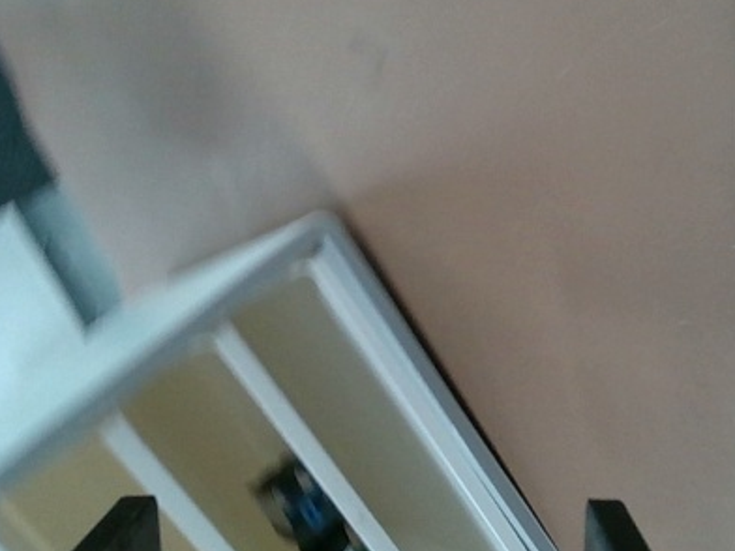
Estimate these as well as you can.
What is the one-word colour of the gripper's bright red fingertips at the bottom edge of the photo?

Black

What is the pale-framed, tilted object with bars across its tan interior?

It looks like a white shelf or cabinet-like frame with dividers.

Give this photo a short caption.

Blurry, tilted view of a white-framed unit

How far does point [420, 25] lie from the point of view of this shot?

Maybe 28.6 cm.

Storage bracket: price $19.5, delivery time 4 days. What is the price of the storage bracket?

The storage bracket costs $19.5.

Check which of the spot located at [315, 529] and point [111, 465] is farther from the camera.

It's the spot located at [315, 529].

